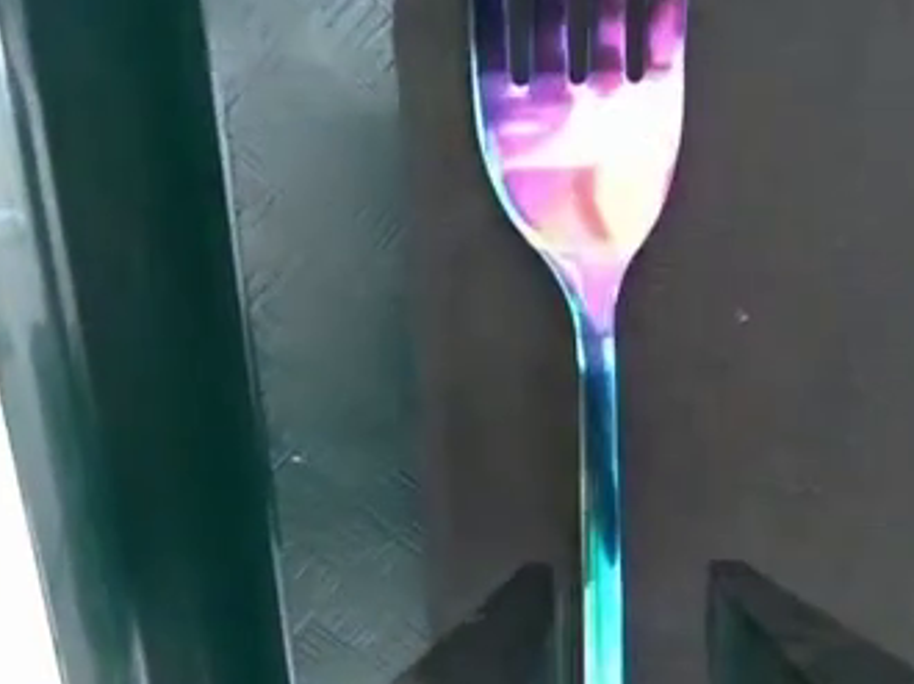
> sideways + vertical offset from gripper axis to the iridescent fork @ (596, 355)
Left: 0.6 cm, up: 2.8 cm
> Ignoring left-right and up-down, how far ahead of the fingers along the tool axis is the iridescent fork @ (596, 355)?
1.3 cm
